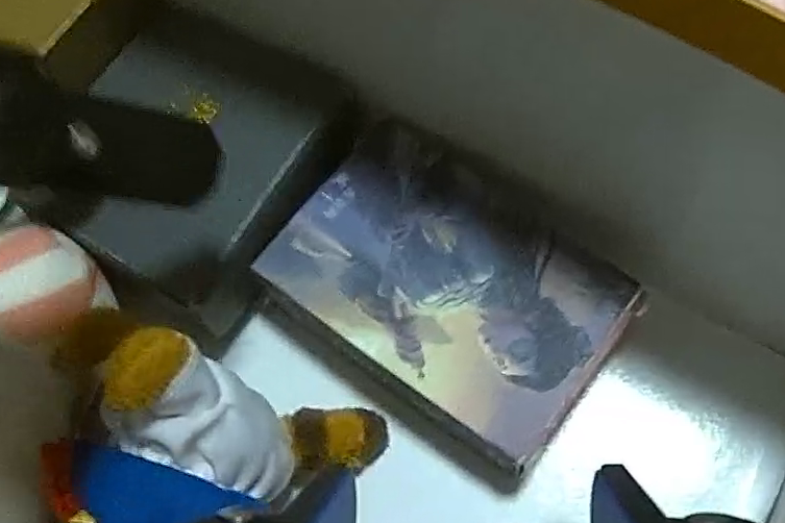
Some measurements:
If this image had been mistakenly mirrored left-to-right, on which side of the illustrated book located at column 459, row 304 would the plush toy located at column 177, row 419 appear, right or left?
right
Going left to right through the image, is the plush toy located at column 177, row 419 the first of the plush toy located at column 177, row 419 and the illustrated book located at column 459, row 304 you would count?
yes
To drag a selection box from the center of the illustrated book located at column 459, row 304 to the center of the plush toy located at column 177, row 419 in top-origin pixel coordinates, would the y displacement be negative or positive?
positive
